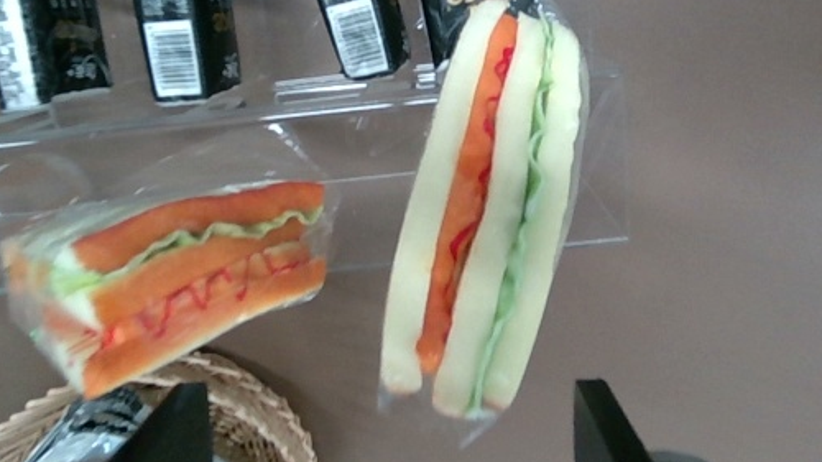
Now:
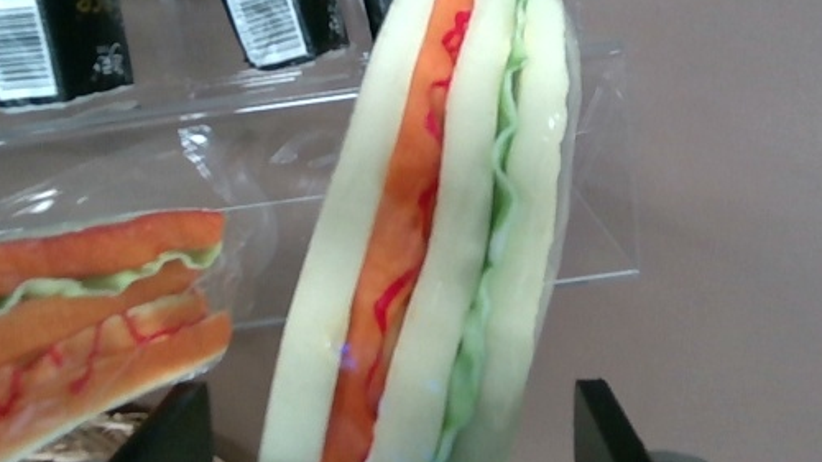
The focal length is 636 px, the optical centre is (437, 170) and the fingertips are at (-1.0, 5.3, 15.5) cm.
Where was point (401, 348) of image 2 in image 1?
[468, 270]
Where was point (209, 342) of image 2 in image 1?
[313, 277]
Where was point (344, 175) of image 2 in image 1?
[429, 159]
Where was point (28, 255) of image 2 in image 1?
[211, 206]
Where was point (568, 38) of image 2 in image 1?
[581, 68]
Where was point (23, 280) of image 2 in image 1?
[211, 222]
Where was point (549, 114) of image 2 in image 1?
[567, 122]
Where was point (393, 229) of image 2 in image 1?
[463, 195]
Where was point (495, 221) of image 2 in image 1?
[529, 192]
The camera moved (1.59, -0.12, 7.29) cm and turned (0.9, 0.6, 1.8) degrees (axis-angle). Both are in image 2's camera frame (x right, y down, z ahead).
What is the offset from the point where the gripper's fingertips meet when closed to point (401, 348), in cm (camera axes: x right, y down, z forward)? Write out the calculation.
Same point in image 1: (468, 270)
Lens distortion: small
Corrected for the turn = (468, 270) rotated by (-0.9, -0.6, -1.8) degrees = (465, 279)
Parallax in y = 279 - 348 = -69 px
Pixels from centre = 279 - 170 = 109 px
Depth = (focal length * move down - pixels from centre * move ahead) / parallax = (636 * (-0.12) - 109 * 7.29) / (-69) = (-76.32 - 794.61) / (-69) = -870.93 / (-69) = 12.6 cm
Right of the camera = (x - centre x) * depth / focal length = (401 - 437) * 12.6 / 636 = -0.7 cm
Down from the camera = (y - centre y) * depth / focal length = (348 - 170) * 12.6 / 636 = 3.5 cm
Offset = (right, down, depth) - fingertips = (-0.7, 3.5, 12.6) - (-1.0, 5.3, 15.5) = (0.3, -1.8, -2.9) cm
Between the fingers? no
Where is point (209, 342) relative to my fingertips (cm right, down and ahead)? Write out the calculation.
Same point in image 1: (313, 277)
Lens distortion: small
Corrected for the turn = (313, 277) rotated by (-0.9, -0.6, -1.8) degrees = (309, 292)
Parallax in x = 309 - 209 = 100 px
Pixels from centre = 309 - 437 = -128 px
Depth = (focal length * move right - pixels from centre * move ahead) / parallax = (636 * 1.59 - (-128) * 7.29) / 100 = (1011.24 - (-933.12)) / 100 = 1944.36 / 100 = 19.4 cm
Right of the camera = (x - centre x) * depth / focal length = (209 - 437) * 19.4 / 636 = -7.0 cm
Down from the camera = (y - centre y) * depth / focal length = (342 - 170) * 19.4 / 636 = 5.2 cm
Offset = (right, down, depth) - fingertips = (-7.0, 5.2, 19.4) - (-1.0, 5.3, 15.5) = (-6.0, -0.1, 3.9) cm
Between the fingers? no
